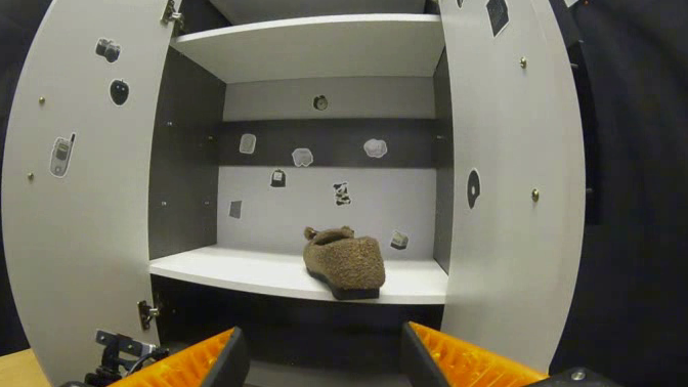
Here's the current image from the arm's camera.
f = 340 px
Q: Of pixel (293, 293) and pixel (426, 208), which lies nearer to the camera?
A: Of the two, pixel (293, 293) and pixel (426, 208), the one nearest the camera is pixel (293, 293).
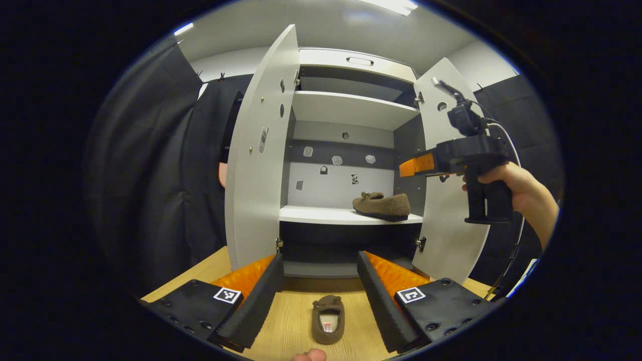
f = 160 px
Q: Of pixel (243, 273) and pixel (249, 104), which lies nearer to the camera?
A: Of the two, pixel (243, 273) and pixel (249, 104), the one nearest the camera is pixel (243, 273).
